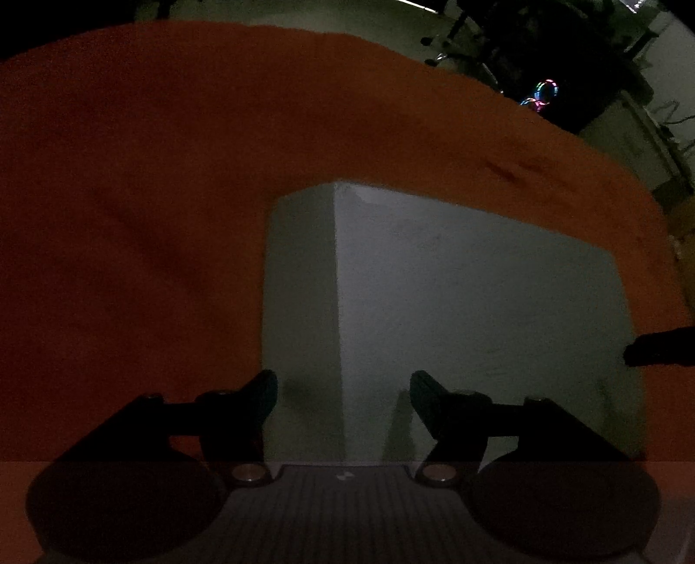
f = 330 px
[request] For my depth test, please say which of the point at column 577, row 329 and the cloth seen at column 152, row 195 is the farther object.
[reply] The point at column 577, row 329 is further.
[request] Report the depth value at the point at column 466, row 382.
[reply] Close to 17.3 centimeters.
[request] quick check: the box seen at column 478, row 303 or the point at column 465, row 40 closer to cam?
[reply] The box seen at column 478, row 303 is in front.
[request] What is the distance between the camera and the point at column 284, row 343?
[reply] I'd say 16.9 centimeters.
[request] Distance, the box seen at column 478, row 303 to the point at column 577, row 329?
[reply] About 12.1 centimeters apart.
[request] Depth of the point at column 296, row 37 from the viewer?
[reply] Close to 28.5 centimeters.
